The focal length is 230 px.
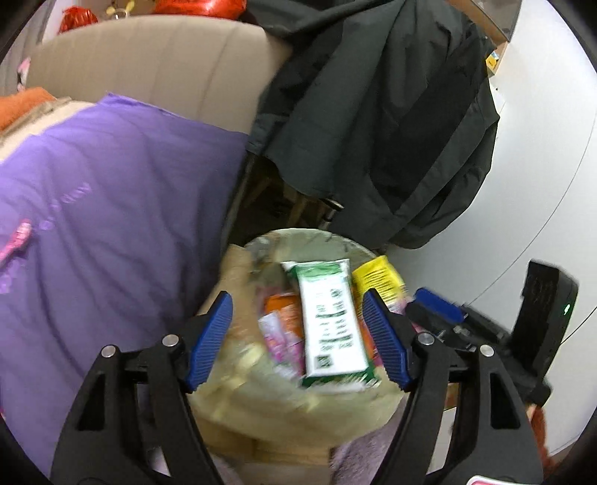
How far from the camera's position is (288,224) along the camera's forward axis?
107.5cm

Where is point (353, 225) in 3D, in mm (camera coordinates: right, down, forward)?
(132, -29, 515)

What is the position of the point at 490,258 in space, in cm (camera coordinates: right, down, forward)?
(78.0, 8.1, 66.8)

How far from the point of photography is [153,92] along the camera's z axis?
502 millimetres

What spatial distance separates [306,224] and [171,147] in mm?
758

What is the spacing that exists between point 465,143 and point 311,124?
34.9 cm

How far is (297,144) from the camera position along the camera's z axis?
482 mm

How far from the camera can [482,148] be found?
0.38 metres

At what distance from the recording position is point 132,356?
0.06m

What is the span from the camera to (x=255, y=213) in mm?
1168

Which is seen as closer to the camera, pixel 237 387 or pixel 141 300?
pixel 237 387

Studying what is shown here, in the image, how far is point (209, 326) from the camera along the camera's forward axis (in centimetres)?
8.3

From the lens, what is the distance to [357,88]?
1.285ft

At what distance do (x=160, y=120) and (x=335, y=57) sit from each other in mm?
462

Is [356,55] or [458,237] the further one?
[458,237]

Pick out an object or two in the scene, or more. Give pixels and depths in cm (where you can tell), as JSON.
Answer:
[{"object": "orange packet", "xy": [284, 310]}, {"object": "purple cover", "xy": [112, 209], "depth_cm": 23.4}, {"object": "pale yellow bag", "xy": [261, 418]}, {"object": "yellow packet", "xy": [377, 280], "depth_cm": 26.0}, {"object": "dark jacket", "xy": [392, 112], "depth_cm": 40.5}]

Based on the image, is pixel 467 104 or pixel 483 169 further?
pixel 483 169

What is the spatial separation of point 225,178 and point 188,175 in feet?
0.25
